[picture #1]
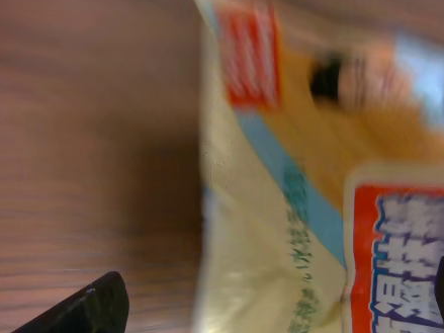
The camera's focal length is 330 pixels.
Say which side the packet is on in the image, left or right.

right

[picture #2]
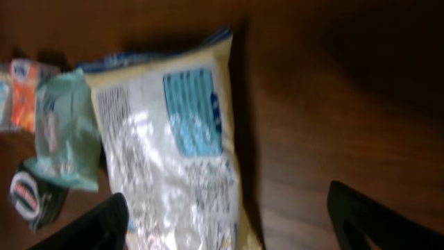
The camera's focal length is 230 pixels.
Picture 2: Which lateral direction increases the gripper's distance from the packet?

right

